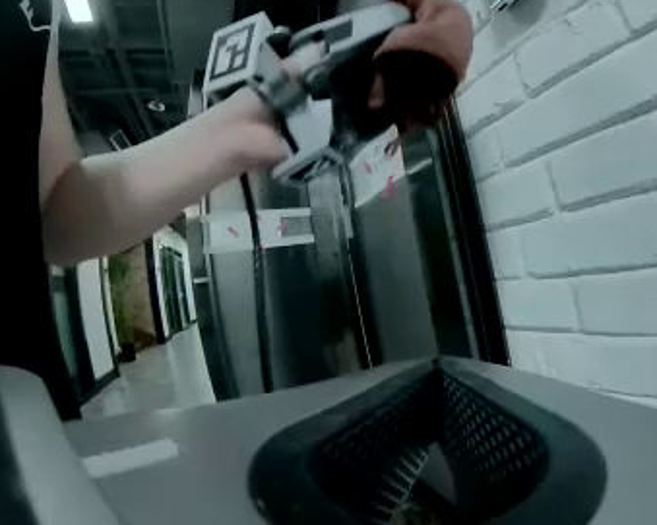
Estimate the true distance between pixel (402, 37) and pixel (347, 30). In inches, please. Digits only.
1.9
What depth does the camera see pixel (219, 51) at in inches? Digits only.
9.4
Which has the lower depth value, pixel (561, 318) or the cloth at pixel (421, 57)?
cloth at pixel (421, 57)
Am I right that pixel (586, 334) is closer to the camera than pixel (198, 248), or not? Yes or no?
yes
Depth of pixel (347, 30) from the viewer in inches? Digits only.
7.9
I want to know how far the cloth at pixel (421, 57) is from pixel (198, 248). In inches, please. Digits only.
75.8
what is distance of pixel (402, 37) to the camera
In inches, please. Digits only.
7.1
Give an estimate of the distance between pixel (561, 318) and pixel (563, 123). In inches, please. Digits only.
8.0
